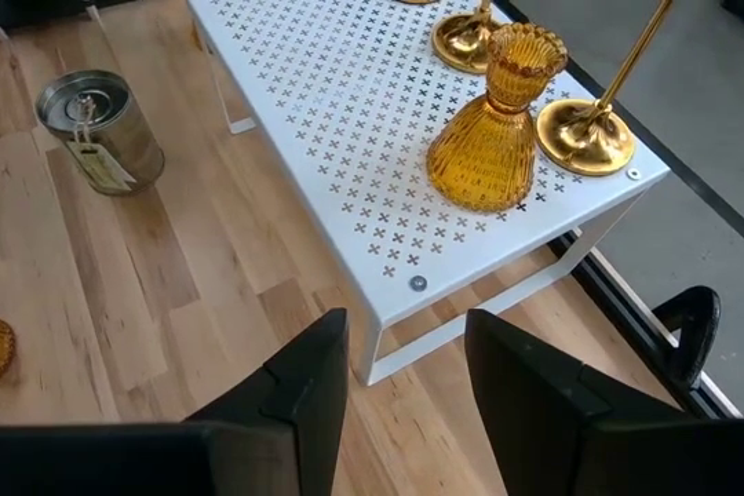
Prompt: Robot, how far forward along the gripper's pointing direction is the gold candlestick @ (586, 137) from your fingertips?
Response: 8.1 in

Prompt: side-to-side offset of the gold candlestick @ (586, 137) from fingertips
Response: 5.0 in right

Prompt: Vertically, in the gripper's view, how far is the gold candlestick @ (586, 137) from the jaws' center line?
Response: 0.9 in up

